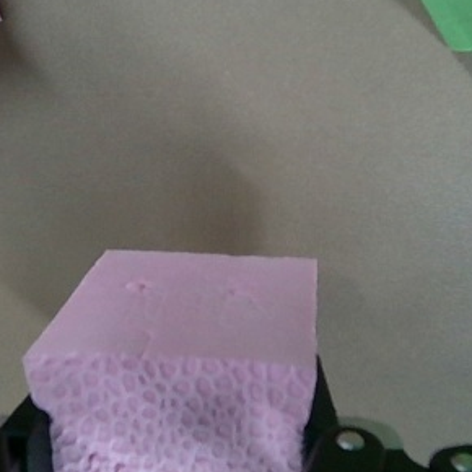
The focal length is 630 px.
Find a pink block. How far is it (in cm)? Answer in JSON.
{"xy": [173, 370], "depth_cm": 12.2}
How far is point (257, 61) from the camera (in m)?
0.201
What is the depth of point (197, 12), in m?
0.200
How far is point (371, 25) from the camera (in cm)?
19.6
